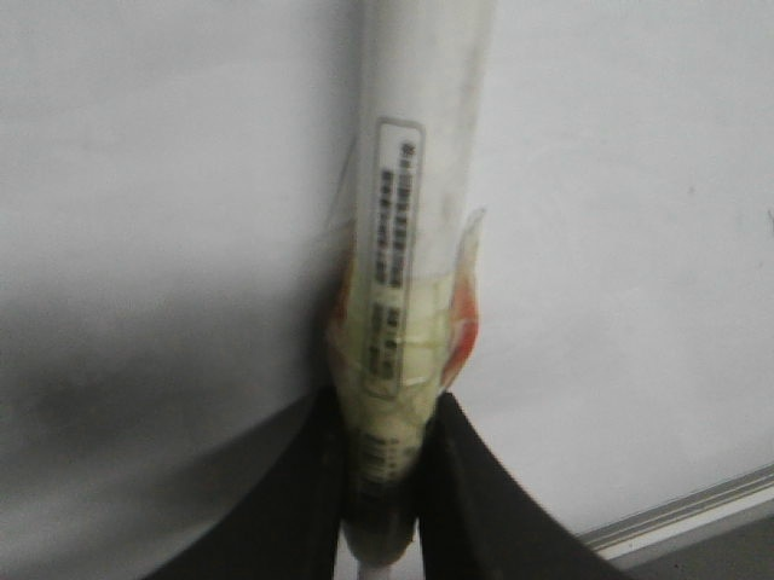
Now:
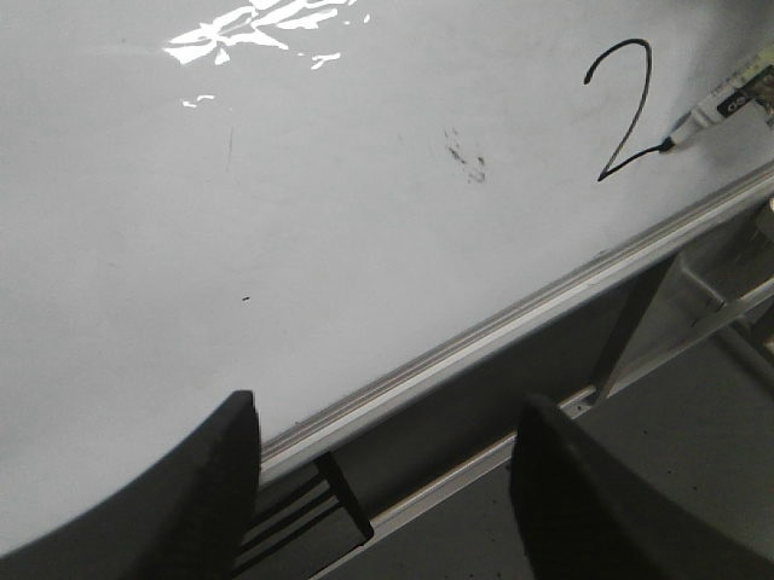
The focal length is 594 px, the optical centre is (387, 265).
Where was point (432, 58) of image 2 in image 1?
out of view
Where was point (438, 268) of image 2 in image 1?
[674, 408]
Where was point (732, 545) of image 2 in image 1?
on the gripper
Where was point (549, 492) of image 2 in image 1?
on the gripper
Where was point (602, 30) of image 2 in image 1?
out of view
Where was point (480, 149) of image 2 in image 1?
out of view
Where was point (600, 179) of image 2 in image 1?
out of view
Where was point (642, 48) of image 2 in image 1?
out of view
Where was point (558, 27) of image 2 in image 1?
out of view
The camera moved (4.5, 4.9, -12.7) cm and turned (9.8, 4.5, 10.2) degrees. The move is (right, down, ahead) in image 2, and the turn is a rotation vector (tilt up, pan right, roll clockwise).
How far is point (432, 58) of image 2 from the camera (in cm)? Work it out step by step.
Same point in image 1: out of view, so can't triangulate
Depth by eye ≈ 24.7 cm
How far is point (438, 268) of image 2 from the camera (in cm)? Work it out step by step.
Same point in image 1: (674, 408)
Lens distortion: small
With the camera's turn undone = (674, 408) rotated by (-9.8, -4.5, -10.2) degrees = (661, 462)
Shift in x = 661 - 438 = 223 px
Pixels from centre = 661 - 387 = 274 px
Depth = (focal length × move right - pixels from centre × move ahead) / shift = (594 × 4.5 - 274 × (-12.7)) / 223 = (2673 - (-3479.8)) / 223 = 6152.8 / 223 = 27.6 cm
